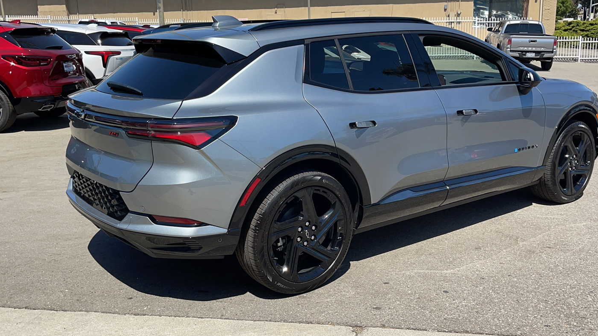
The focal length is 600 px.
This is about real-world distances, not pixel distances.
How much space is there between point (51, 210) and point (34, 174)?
5.27ft

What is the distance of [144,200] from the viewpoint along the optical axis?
11.6ft

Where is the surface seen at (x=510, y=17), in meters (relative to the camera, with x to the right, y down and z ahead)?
(13.60, -9.70, 38.89)

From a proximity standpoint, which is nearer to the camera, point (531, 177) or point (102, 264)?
point (102, 264)

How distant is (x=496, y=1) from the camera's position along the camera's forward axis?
38651mm

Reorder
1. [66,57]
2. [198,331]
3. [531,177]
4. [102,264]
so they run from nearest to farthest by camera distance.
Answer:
[198,331] → [102,264] → [531,177] → [66,57]

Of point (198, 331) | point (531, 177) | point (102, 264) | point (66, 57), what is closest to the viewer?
point (198, 331)

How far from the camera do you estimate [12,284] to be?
4.16 m

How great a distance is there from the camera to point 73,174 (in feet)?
14.1

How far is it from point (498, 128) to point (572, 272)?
129 centimetres

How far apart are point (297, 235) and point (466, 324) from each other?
116 cm

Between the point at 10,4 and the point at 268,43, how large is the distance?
158 feet

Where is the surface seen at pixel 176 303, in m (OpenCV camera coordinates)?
(-0.79, 0.88, 3.92)

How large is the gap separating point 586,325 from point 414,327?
1.00m

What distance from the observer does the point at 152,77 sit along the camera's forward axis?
12.8 feet

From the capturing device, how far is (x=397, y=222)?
4.64 meters

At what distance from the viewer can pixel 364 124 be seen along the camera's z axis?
4079mm

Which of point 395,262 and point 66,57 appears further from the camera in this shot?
point 66,57

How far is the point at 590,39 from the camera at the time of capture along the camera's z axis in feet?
123

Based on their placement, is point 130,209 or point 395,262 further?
point 395,262

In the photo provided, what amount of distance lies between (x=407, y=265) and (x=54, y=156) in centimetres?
557

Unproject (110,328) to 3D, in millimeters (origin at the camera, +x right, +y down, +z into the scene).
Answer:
(-1106, 944, 3534)

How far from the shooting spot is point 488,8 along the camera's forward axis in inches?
1529
